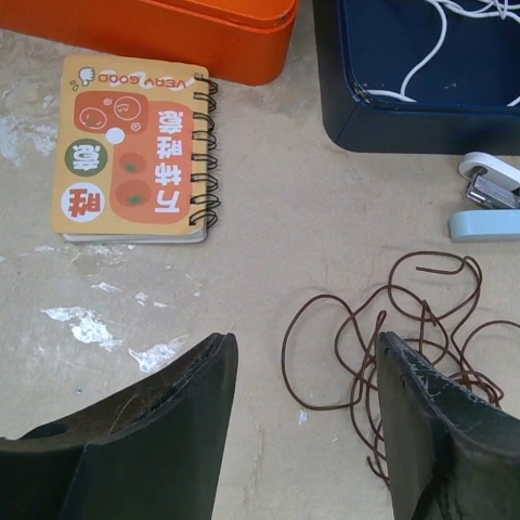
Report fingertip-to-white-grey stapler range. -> About 20.6 cm.
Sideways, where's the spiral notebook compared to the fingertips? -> Left 9.9 cm.
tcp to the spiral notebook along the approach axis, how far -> About 13.3 cm.
